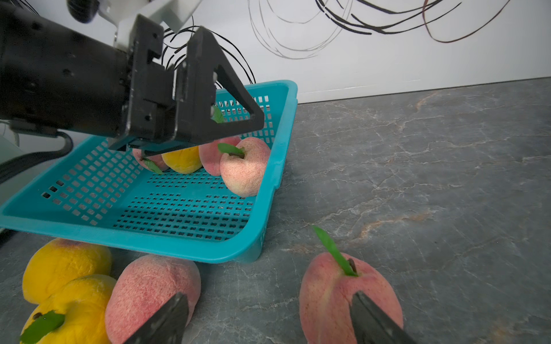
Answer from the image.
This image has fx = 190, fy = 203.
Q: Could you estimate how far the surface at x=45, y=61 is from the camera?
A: The depth is 98 mm.
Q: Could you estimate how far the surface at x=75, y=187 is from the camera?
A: The depth is 301 mm.
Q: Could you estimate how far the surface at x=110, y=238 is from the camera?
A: The depth is 161 mm.
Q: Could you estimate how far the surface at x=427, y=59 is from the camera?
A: The depth is 379 mm.
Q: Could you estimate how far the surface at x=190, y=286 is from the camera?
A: The depth is 184 mm.
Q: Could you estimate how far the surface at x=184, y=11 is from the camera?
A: The depth is 155 mm.
